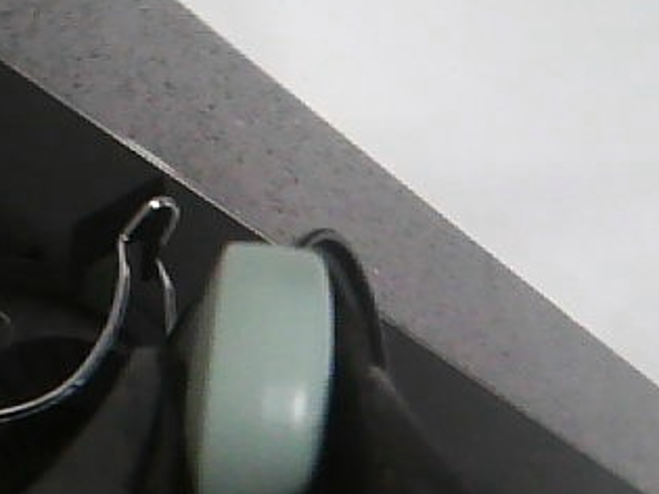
closer one? the spot at (298,289) / the spot at (145,231)

Going with the spot at (298,289).

closer one? the spot at (463,413) / the spot at (157,407)

Going with the spot at (157,407).

Quick one: depth of the spot at (498,189)?

The spot at (498,189) sits about 59.9 centimeters away.

Is the camera more than 36 centimeters away from the spot at (572,178)? (yes/no)

Yes

Find the depth of the spot at (624,147).

55.8 centimeters.

Can you measure the spot at (498,189) to the spot at (145,231)?

My estimate is 31.9 centimeters.

